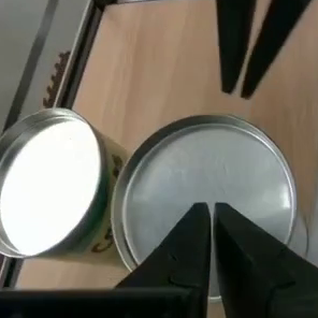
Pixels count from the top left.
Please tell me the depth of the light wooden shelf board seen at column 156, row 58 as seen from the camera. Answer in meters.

0.276 metres from the camera.

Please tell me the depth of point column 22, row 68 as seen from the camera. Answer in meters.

1.807 metres from the camera.

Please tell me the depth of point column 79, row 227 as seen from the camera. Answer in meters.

0.139 metres from the camera.

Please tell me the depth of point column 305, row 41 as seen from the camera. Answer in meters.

0.229 metres from the camera.

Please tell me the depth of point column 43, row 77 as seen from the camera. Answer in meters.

1.736 metres from the camera.

